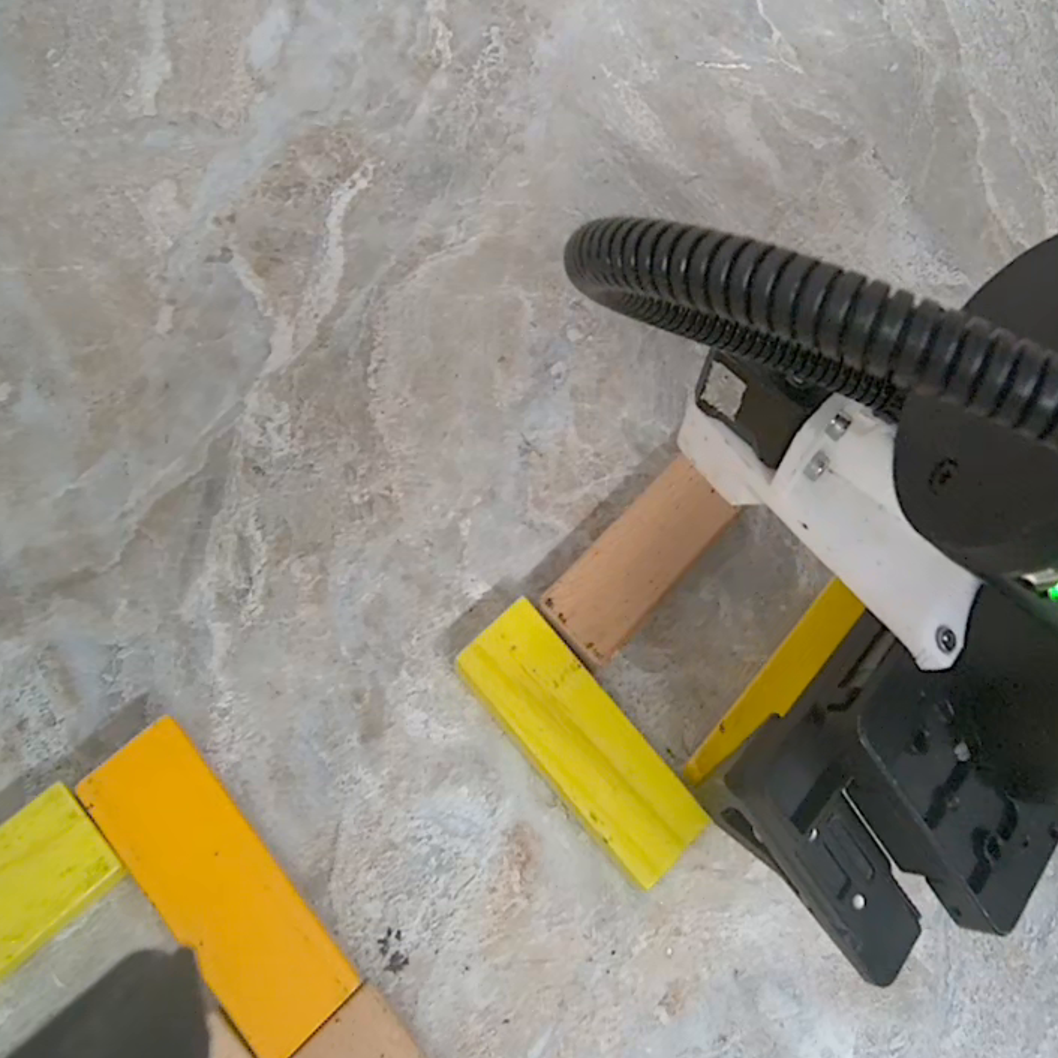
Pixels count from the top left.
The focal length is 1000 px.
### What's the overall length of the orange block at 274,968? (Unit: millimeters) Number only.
87

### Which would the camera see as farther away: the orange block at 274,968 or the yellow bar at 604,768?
yellow bar

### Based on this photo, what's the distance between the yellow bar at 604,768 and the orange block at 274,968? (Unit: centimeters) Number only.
10.2

